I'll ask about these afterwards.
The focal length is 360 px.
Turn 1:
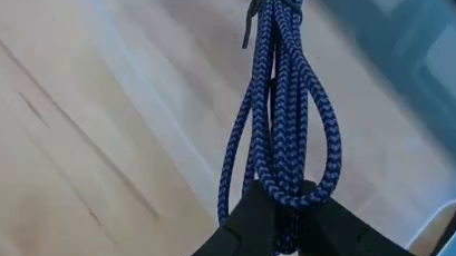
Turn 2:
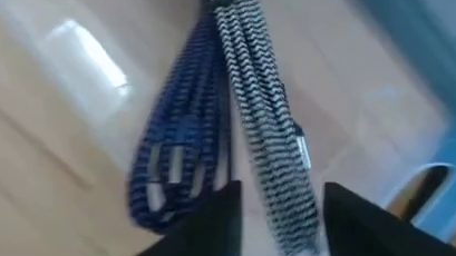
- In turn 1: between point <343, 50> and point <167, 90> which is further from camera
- Point <343, 50> is deeper.
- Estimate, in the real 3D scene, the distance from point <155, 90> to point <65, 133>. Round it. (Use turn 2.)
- approx 0.04 m
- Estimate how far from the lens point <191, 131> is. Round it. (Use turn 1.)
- The depth is 0.20 m.
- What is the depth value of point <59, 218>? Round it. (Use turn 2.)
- 0.15 m or so.
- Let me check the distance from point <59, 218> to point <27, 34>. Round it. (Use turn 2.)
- Approximately 0.08 m.
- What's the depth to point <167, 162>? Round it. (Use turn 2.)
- Roughly 0.10 m.
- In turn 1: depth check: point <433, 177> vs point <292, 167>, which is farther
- The farther one is point <433, 177>.
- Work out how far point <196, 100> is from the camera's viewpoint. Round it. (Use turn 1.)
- About 0.20 m from the camera.
